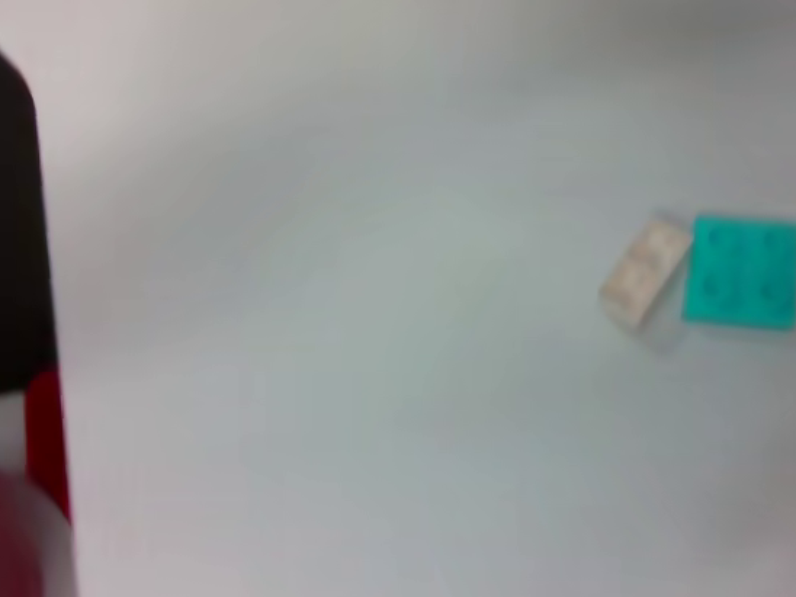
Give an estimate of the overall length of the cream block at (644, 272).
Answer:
34 mm
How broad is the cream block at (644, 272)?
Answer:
15 mm
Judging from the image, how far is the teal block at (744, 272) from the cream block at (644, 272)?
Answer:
29 mm
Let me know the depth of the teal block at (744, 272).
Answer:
267 mm
